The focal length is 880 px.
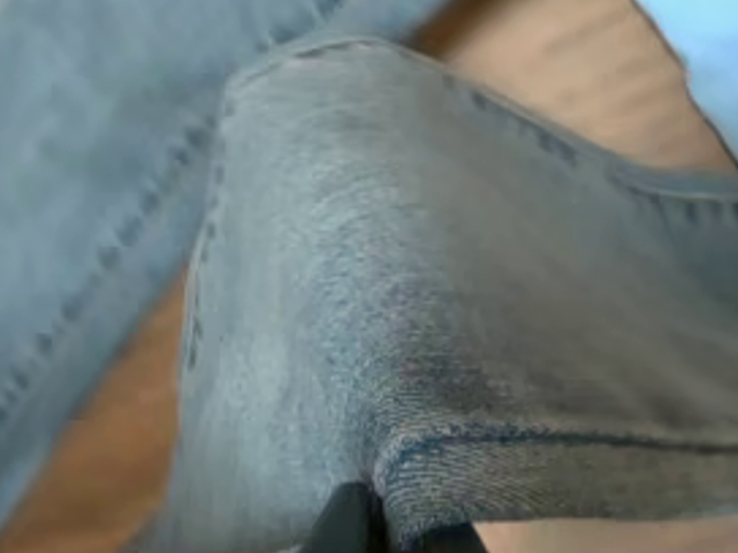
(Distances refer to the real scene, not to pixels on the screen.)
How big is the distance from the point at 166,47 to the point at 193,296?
0.325 feet

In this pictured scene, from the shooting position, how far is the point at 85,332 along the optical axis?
14.66 inches

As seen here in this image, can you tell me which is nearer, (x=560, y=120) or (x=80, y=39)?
(x=560, y=120)

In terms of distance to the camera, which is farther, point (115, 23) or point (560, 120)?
point (115, 23)

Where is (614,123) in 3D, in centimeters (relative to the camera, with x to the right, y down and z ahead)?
(8.9, -5.6, 31.3)

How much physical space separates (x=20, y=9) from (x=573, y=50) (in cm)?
22.3

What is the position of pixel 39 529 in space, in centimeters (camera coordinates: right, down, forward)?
(-14.1, 10.8, 38.8)

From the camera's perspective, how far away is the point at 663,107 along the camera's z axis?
30.9cm

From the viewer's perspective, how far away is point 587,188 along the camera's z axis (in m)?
0.309

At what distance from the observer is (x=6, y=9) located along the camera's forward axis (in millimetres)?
358

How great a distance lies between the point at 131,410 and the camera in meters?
0.372

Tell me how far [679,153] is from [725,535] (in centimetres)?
13.8

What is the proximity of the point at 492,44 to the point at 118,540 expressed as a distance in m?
0.254

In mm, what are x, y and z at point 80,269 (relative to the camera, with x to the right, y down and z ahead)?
(-120, -3, 369)

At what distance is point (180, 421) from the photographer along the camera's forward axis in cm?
35.5

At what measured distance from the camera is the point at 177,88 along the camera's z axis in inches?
13.67

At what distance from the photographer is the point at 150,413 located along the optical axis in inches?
14.55

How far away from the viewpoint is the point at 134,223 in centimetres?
36.3
